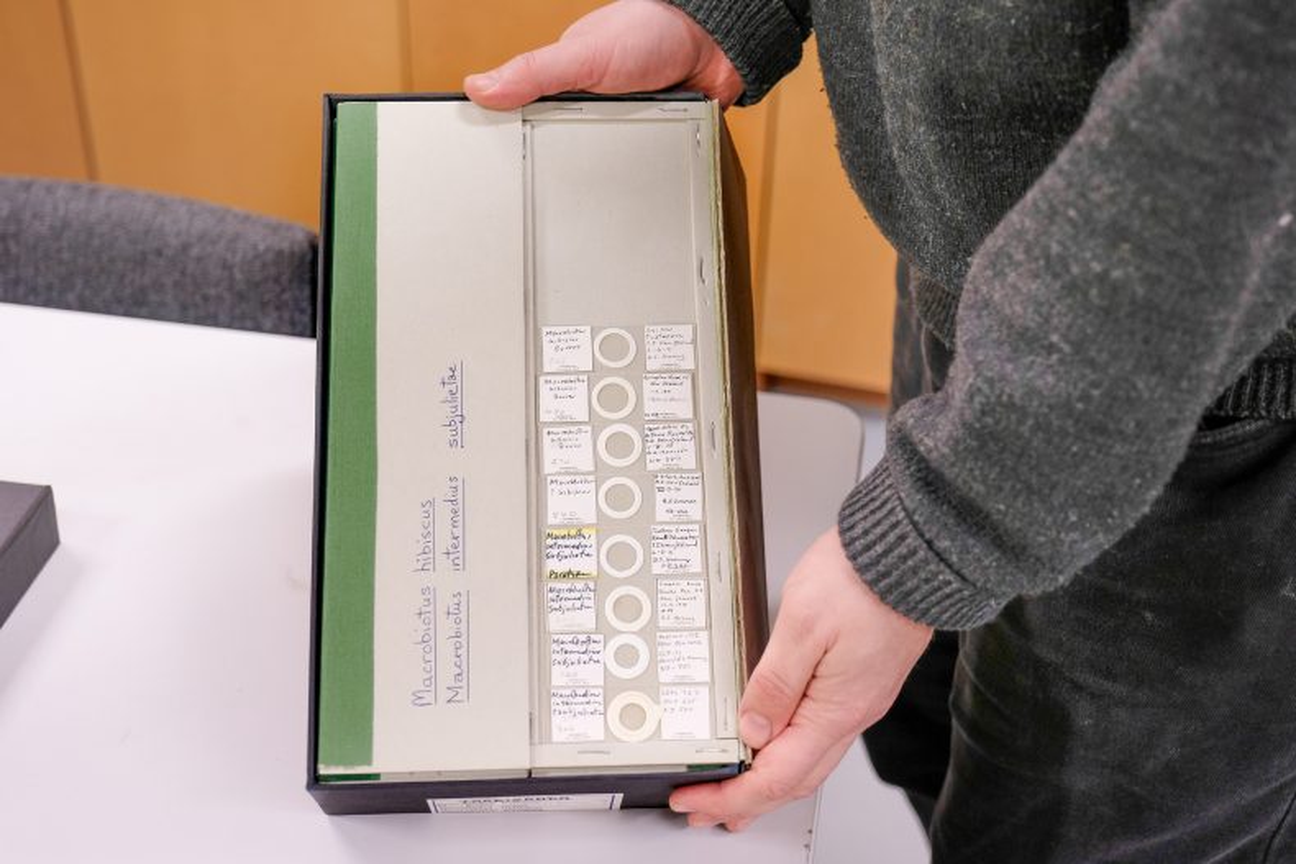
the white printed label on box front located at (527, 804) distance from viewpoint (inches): 38.0
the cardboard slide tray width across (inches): 8.5
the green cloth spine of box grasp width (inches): 0.8
